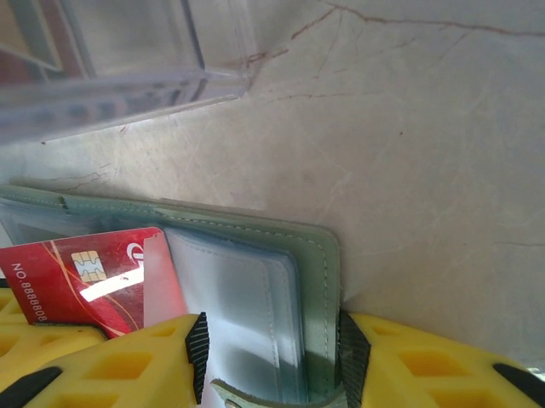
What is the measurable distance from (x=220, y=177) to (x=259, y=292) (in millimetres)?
33

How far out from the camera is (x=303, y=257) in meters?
0.086

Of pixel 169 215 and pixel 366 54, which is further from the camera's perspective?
pixel 169 215

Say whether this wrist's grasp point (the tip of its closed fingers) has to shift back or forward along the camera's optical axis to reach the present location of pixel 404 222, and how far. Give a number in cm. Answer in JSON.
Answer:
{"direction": "back", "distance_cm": 2.1}

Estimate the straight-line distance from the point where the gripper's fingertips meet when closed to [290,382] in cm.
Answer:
1.8

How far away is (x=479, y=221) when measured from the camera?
65 mm

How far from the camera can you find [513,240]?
6.3cm

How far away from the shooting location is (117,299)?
109 mm

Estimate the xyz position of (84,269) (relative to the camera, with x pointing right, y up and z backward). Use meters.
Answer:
(-0.059, -0.020, -0.106)

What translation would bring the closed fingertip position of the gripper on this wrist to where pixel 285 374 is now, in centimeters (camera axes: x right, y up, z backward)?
(0.4, -1.5, -0.5)

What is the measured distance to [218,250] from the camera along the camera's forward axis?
0.094m

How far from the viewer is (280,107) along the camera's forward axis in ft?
0.242

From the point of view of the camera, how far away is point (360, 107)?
66 mm

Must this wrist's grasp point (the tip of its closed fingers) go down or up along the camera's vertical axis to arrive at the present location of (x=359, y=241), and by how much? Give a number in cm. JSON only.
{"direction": "up", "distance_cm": 2.6}

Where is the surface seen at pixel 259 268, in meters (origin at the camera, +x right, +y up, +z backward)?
(-0.002, -0.017, -0.089)

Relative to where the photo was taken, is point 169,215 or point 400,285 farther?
point 169,215

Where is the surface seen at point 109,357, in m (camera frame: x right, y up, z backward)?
(-0.033, -0.032, -0.069)

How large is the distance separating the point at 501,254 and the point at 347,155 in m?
0.036

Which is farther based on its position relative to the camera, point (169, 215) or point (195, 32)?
point (169, 215)

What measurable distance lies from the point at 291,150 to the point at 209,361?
0.082 m

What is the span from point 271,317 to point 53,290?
0.074 meters

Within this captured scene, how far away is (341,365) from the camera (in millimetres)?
91

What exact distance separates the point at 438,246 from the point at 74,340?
11.2cm

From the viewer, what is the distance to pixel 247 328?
0.099 metres

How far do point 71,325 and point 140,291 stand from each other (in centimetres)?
3.1
